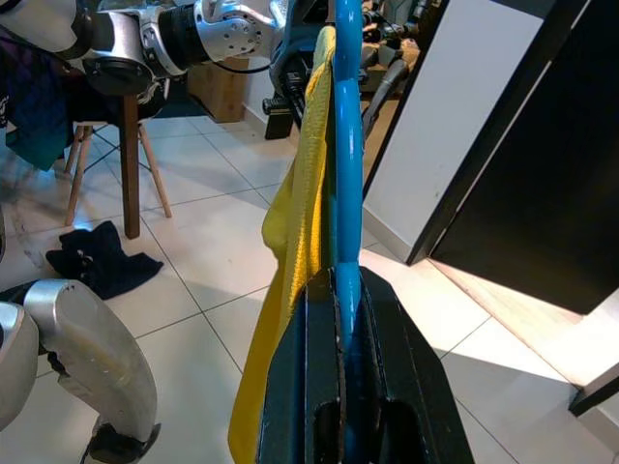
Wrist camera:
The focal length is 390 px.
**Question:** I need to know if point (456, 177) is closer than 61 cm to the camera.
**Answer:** Nope

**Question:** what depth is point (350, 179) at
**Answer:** 9.5 cm

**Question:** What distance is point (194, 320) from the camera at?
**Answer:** 110.6 cm

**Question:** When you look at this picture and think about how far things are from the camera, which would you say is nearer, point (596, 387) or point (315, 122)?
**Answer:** Point (315, 122)

